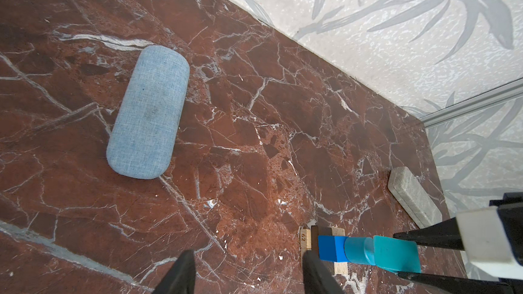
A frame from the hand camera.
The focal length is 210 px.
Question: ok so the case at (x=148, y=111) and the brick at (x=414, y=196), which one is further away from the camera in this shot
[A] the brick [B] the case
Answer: [A]

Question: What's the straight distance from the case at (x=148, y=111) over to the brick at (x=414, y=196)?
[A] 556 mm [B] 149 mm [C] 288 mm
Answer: [A]

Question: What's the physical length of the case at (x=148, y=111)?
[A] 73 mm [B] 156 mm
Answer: [B]

